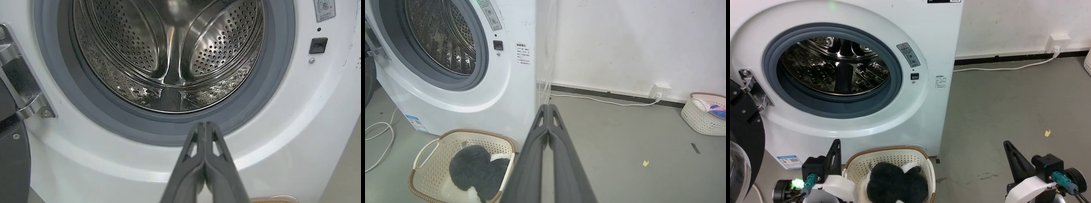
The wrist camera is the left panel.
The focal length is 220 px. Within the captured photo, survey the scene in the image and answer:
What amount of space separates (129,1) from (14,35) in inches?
15.12

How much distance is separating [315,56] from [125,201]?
17.42 inches

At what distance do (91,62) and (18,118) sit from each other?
0.495ft

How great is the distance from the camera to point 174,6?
624mm

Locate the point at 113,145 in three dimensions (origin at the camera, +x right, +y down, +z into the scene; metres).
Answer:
(-0.118, 0.079, 0.390)

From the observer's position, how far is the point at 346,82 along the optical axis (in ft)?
0.94

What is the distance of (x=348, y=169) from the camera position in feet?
2.02

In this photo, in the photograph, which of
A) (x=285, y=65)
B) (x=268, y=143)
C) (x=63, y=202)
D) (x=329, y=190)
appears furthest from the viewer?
(x=329, y=190)

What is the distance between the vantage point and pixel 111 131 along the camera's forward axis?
37.5 cm

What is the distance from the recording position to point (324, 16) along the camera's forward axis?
0.26m

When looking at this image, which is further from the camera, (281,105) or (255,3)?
(255,3)

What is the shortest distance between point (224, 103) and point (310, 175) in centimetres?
23.7

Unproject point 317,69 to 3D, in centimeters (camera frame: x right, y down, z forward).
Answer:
(20.2, -4.8, 29.7)

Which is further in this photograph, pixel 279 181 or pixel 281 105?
pixel 279 181

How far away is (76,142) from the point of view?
386 millimetres

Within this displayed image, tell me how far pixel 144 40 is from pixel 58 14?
38.0 centimetres

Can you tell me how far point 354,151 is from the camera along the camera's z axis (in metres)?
0.67

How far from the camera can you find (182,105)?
1.622 feet

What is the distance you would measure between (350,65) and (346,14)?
70 millimetres

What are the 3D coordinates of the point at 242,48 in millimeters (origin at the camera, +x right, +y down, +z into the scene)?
(193, -167, 674)

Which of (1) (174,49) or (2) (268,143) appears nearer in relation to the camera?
(2) (268,143)

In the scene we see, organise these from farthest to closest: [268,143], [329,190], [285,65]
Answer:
[329,190]
[268,143]
[285,65]

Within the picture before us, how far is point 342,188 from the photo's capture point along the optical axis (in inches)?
22.31
